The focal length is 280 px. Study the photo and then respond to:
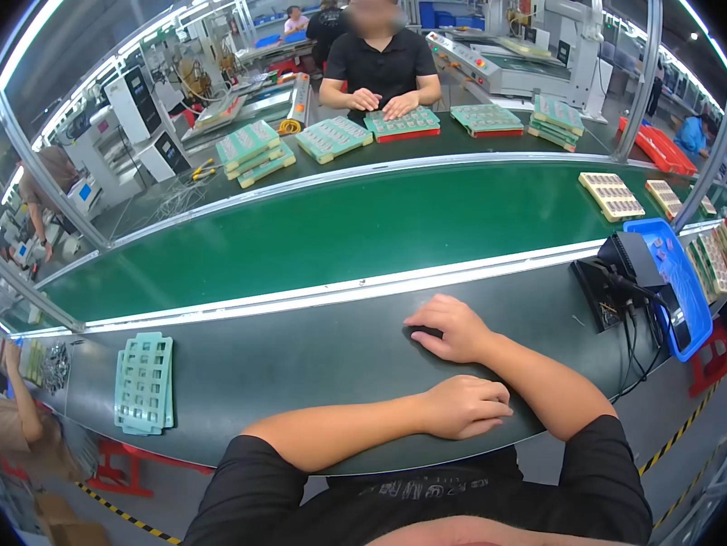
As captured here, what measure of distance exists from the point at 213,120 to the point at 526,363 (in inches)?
52.55

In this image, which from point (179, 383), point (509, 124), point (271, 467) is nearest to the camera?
point (271, 467)

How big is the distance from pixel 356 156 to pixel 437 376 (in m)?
0.62

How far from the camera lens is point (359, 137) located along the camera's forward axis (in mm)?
730

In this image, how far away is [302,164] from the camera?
76.5 centimetres

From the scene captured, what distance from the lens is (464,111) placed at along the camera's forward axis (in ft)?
2.48

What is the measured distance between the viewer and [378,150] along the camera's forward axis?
747 millimetres

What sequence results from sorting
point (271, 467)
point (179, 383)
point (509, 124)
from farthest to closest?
point (509, 124) > point (179, 383) > point (271, 467)

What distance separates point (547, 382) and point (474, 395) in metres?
0.12

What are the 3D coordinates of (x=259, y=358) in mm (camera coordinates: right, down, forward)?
(-182, 151, 449)

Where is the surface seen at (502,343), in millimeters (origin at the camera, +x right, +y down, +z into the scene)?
(201, 100, 359)

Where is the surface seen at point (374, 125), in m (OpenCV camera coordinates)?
(0.035, -0.445, 0.758)

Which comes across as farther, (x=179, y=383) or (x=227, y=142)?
(x=227, y=142)

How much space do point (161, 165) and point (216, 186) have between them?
0.35 metres

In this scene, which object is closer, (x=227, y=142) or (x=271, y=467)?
(x=271, y=467)

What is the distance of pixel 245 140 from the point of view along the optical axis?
0.70m

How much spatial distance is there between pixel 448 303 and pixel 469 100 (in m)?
1.14

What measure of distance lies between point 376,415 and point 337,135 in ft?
2.38

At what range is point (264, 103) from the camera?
3.16 meters

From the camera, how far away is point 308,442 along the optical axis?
297 mm

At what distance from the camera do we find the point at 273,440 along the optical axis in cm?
29.6

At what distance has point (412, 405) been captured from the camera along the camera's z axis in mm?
324
